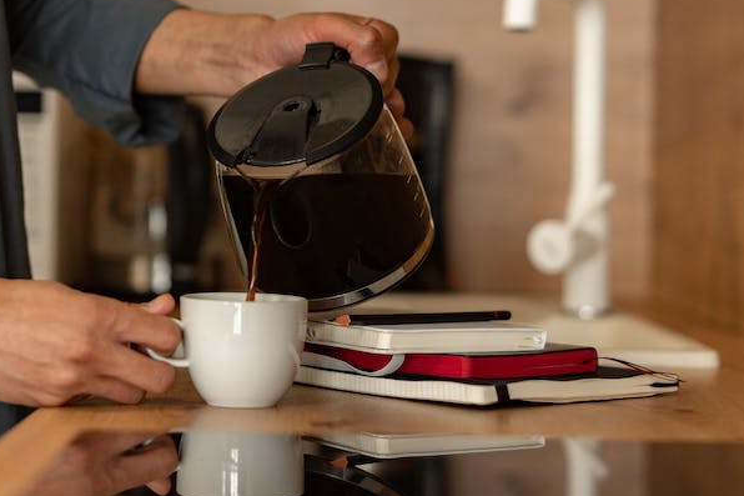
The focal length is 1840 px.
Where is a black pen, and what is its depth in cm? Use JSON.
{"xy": [427, 316], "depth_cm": 122.0}
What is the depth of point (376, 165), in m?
1.178
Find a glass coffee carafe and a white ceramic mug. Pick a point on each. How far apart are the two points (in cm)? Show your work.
Glass coffee carafe: at (318, 184), depth ≈ 116.7 cm
White ceramic mug: at (241, 346), depth ≈ 111.0 cm
Offset across the image ≈ 10.9 cm
Depth offset = 116.7 − 111.0 = 5.7 cm
Total distance = √(offset across the image² + depth offset²) = √(10.9² + 5.7²) = 12.3 cm
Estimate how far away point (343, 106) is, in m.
1.135
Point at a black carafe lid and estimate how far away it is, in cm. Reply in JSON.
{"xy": [297, 113], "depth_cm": 114.3}
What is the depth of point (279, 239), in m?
1.212
